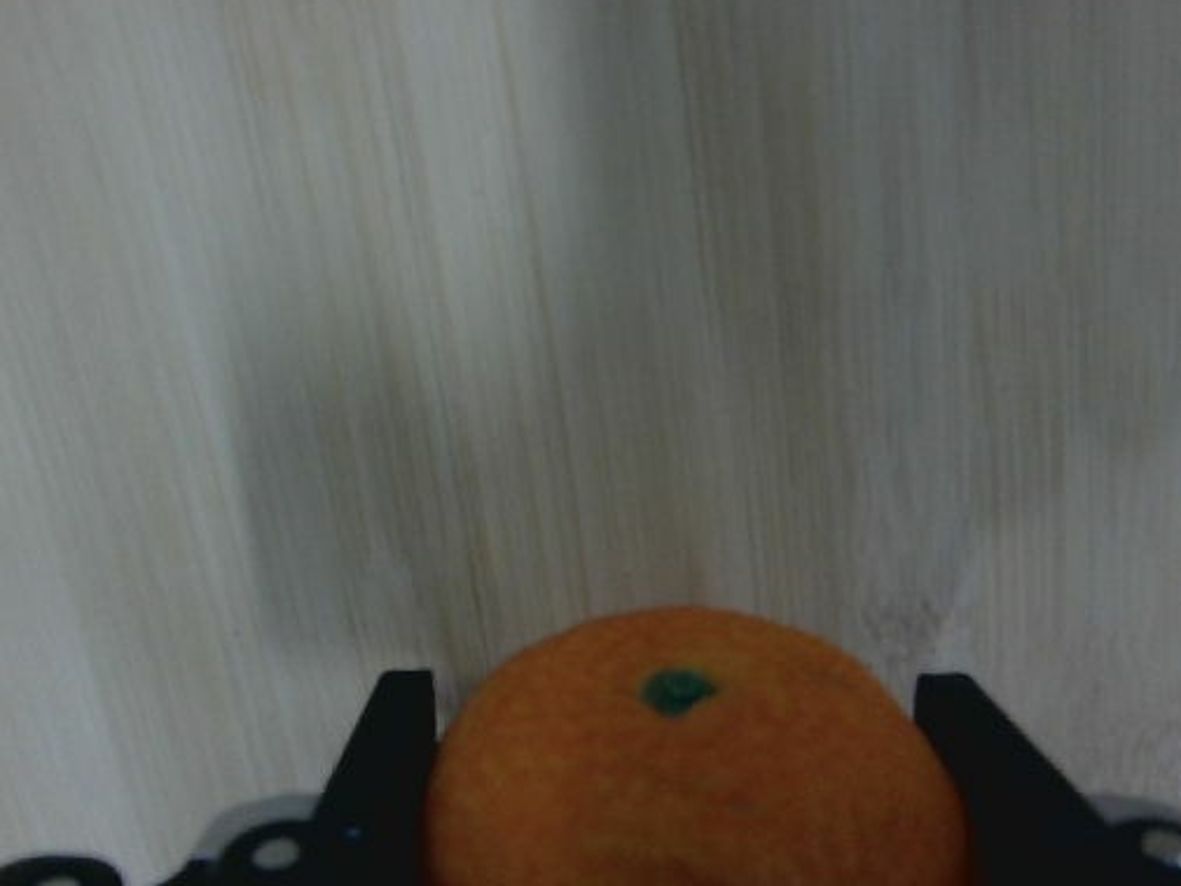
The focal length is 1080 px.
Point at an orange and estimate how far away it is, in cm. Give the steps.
Location: (660, 746)
Opposite edges: (443, 746), (929, 746)
Span in pixels = 929 - 443 = 486 px
True span: about 6.0 cm
Distance from the camera = focal length * true span / span in pixels = 1080 * 6.0 / 486 = 13.3 cm
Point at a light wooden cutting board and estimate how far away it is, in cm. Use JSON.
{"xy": [763, 190], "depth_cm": 14.9}
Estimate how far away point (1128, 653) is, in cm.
17.3
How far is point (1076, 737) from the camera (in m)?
0.176
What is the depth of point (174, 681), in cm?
16.1
